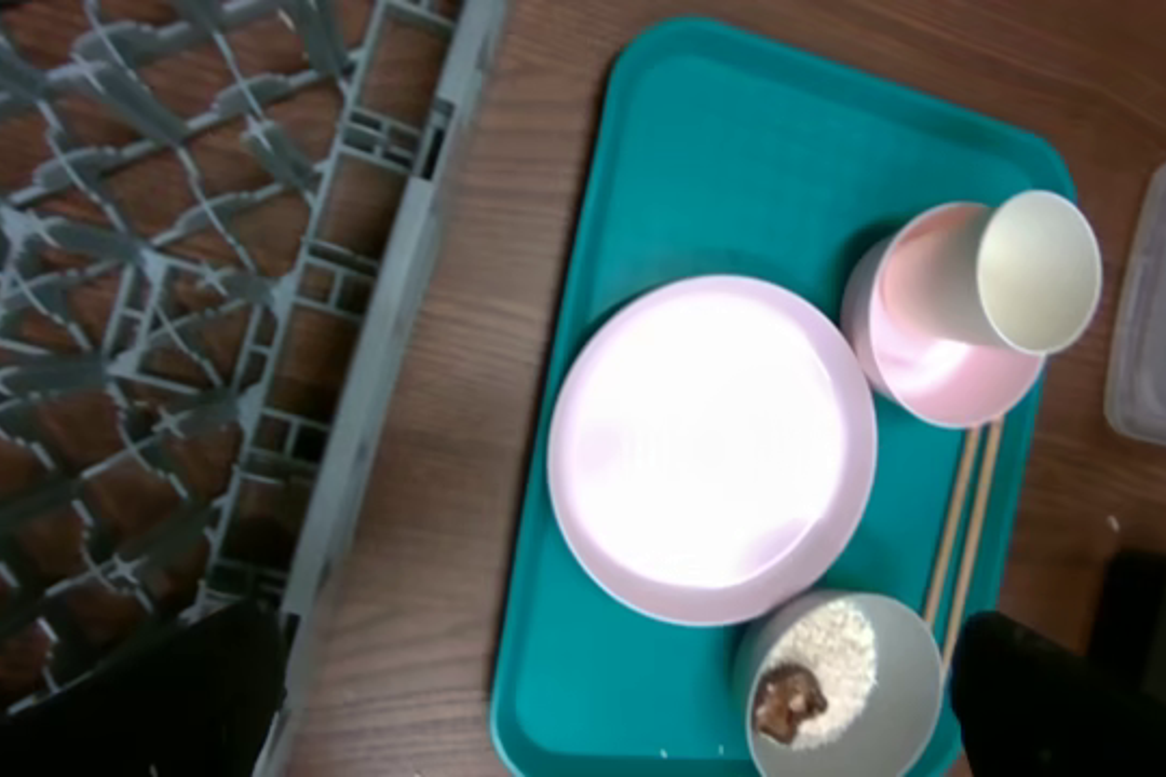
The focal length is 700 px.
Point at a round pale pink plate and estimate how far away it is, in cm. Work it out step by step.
Position in the image: (713, 439)
Edge pixels: (711, 277), (711, 624)
Span in pixels = 624 - 277 = 347 px
Physical span ~ 18.6 cm
Distance from the camera = focal length * physical span / span in pixels = 700 * 18.6 / 347 = 37.5 cm
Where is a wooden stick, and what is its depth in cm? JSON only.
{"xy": [961, 583], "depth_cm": 44.1}
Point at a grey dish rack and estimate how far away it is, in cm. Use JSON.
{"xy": [171, 346], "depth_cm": 30.4}
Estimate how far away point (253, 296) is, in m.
0.31
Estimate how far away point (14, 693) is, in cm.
30.4
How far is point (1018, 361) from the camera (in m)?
0.39
